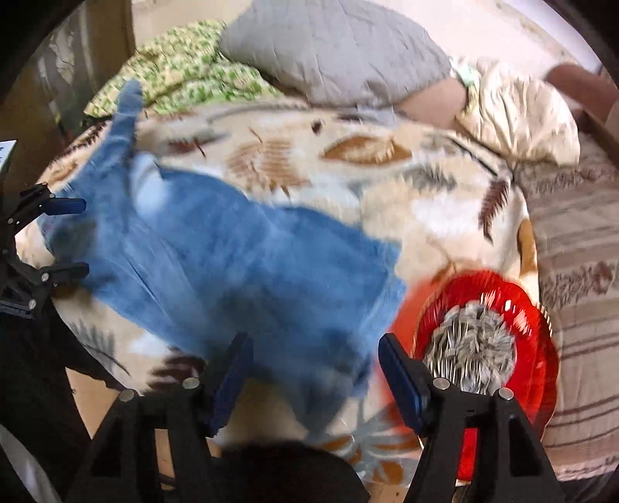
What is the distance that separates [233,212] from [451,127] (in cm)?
59.6

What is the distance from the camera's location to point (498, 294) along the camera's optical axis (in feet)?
0.657

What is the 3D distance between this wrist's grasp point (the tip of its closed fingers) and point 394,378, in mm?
52

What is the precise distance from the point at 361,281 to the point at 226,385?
0.454 ft

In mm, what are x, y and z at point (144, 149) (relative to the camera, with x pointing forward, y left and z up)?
(339, 338, 247)

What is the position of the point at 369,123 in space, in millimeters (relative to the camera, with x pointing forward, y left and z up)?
(407, -115, 306)

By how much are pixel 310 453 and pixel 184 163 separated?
1.365 feet

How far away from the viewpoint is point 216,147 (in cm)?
33.9

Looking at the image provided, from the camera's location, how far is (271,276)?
200mm

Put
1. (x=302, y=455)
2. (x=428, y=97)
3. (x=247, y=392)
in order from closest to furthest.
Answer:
(x=302, y=455) → (x=247, y=392) → (x=428, y=97)

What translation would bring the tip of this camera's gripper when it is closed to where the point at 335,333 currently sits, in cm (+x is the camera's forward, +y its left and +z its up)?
(4.8, -1.6, -0.9)

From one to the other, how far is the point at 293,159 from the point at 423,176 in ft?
0.684

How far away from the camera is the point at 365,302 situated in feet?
0.597

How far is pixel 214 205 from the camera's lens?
0.739ft

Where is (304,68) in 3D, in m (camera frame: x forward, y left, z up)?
(0.369, 0.019, 0.438)

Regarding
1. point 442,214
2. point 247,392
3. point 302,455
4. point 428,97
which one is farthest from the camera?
point 428,97

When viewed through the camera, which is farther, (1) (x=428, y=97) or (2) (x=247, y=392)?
(1) (x=428, y=97)

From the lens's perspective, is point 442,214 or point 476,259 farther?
point 442,214

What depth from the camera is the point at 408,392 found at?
2.95 inches

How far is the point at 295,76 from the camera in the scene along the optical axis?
1.288ft

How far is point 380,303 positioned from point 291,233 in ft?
0.326

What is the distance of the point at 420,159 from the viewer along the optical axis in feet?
1.189

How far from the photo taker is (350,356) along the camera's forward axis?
17.1cm

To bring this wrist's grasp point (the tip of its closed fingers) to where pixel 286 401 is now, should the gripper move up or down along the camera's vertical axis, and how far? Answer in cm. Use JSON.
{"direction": "down", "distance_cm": 6.9}

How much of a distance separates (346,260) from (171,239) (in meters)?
0.171

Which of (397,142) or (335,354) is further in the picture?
(397,142)

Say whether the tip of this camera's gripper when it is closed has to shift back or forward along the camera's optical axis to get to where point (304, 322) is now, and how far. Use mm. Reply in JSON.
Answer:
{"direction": "forward", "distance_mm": 54}
